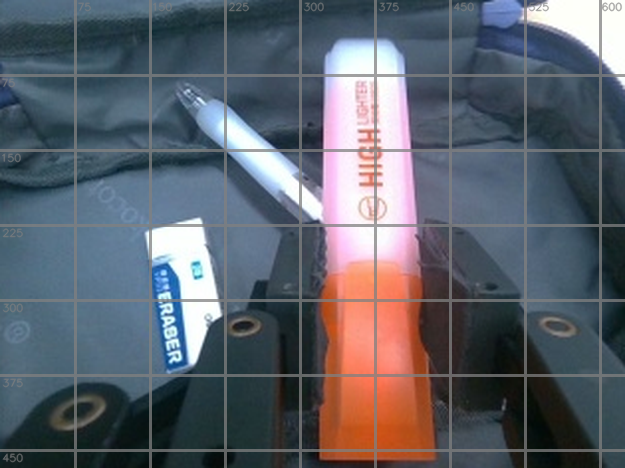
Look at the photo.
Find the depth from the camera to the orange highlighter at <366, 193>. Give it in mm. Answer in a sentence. Its depth is about 91 mm.
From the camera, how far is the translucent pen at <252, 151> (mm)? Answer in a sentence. I'd estimate 131 mm.
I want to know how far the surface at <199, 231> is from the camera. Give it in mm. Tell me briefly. Roughly 130 mm.
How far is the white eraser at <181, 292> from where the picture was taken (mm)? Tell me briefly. Maybe 123 mm.
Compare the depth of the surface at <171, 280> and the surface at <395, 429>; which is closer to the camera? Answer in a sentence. The surface at <395, 429> is the nearer one.
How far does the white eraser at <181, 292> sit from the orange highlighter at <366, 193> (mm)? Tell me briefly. Somewhere around 63 mm.
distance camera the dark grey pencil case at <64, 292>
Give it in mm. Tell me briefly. Roughly 131 mm.
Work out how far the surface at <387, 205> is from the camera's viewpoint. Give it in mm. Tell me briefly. 90 mm from the camera.
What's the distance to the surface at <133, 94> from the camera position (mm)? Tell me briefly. About 145 mm from the camera.
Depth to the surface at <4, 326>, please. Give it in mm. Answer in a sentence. The camera is 126 mm from the surface at <4, 326>.
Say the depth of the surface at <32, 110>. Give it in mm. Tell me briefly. Roughly 141 mm from the viewpoint.
